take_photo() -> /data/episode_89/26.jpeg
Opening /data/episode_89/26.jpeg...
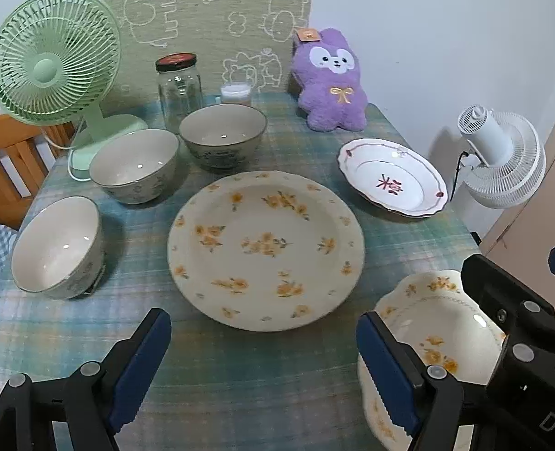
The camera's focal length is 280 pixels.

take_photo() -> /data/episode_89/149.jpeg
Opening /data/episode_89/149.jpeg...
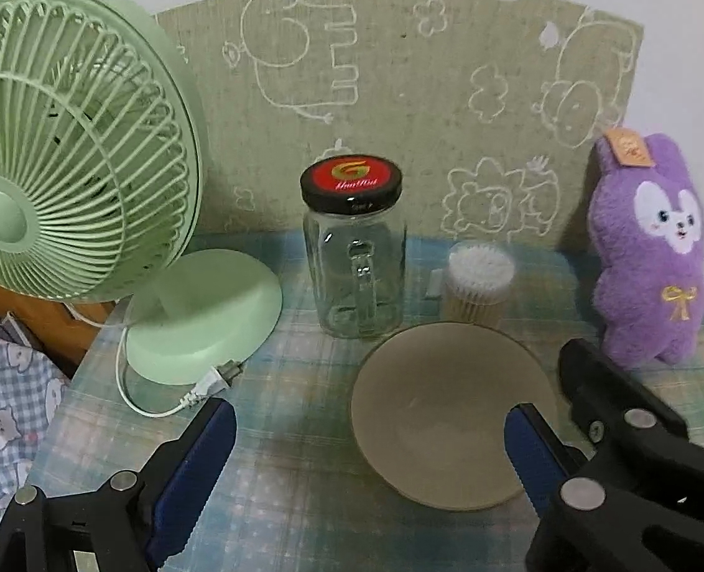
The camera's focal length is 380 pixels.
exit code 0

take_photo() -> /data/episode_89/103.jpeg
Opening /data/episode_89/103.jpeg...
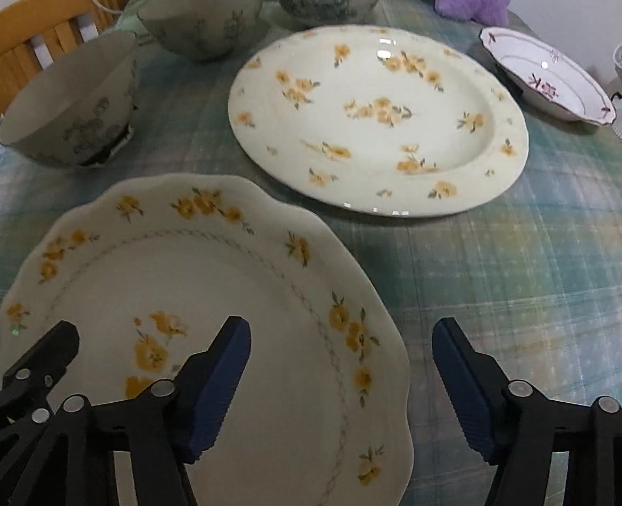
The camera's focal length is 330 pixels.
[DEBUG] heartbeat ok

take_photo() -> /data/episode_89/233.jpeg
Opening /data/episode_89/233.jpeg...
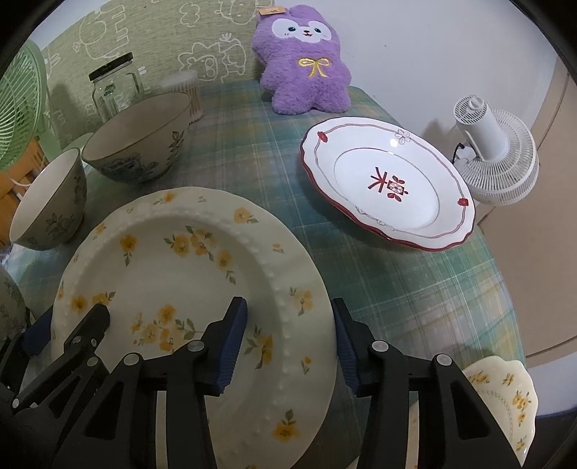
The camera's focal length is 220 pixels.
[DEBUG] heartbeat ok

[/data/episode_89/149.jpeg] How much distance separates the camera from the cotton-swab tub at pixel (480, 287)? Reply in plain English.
The camera is 272 mm from the cotton-swab tub at pixel (480, 287).
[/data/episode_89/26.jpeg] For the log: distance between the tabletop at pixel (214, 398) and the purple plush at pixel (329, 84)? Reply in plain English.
About 496 mm, straight-line.
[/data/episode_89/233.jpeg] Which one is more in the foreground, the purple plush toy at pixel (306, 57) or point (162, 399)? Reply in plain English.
Going with point (162, 399).
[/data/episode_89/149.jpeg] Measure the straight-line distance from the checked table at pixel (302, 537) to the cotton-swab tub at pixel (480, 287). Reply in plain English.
Roughly 215 mm in a straight line.
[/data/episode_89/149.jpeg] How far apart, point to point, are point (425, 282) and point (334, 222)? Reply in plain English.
Close to 152 mm.
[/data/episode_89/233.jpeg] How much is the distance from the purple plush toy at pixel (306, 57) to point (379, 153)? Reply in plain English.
roughly 166 mm
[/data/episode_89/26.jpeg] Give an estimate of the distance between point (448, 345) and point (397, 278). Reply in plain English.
Approximately 100 mm.
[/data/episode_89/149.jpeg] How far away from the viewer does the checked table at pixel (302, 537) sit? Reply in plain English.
Its depth is about 208 mm.
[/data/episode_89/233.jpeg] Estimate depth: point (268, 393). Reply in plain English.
Point (268, 393) sits about 89 mm away.
